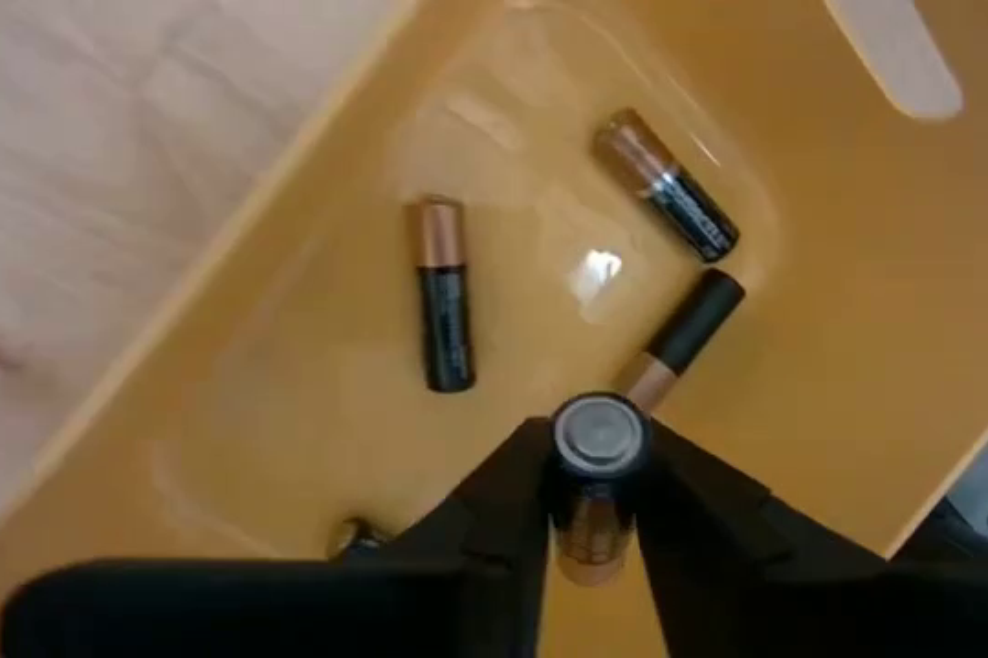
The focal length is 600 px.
**Question:** Approach-axis distance from fingertips to the yellow tray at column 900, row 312, please. Use centimeters. Round it. Digits only.
**Answer:** 4

**Question:** Quick sanity check: is the battery closer than 1 cm to the end effector tips? Yes or no?
**Answer:** No.

**Question:** How should I move, left or right, to get my gripper in line with the yellow tray?
**Answer:** right

**Question:** To have my jaws aim straight at the yellow tray, which way in my camera view: up or down?
**Answer:** up

